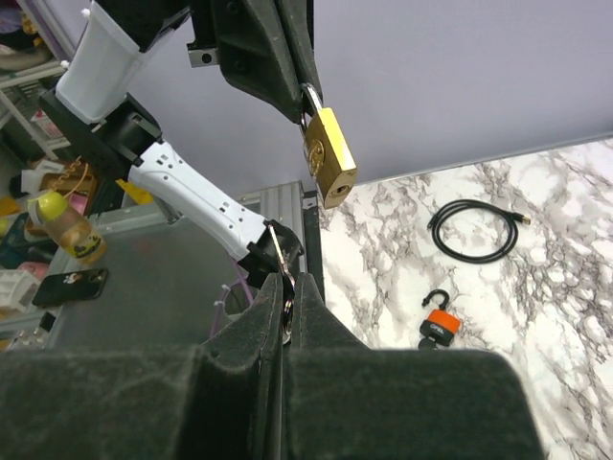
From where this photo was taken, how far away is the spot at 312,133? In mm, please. Approx. 166 millimeters.
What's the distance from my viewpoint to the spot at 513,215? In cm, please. Approx. 65.2 centimeters.
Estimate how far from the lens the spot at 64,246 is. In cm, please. Approx. 77.9 centimeters.
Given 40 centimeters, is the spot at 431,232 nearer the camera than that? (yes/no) No.
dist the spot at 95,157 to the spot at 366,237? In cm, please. Approx. 45.5 centimeters.
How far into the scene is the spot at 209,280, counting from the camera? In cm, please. Approx. 71.1 centimeters.
